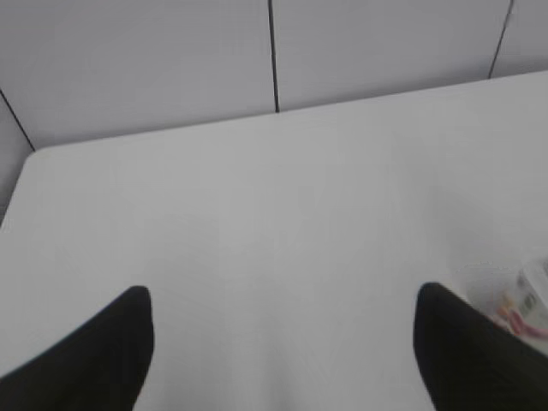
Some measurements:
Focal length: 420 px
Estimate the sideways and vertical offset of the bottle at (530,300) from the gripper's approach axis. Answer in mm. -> right by 203 millimetres / down by 129 millimetres
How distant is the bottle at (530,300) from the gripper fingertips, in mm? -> 306 millimetres
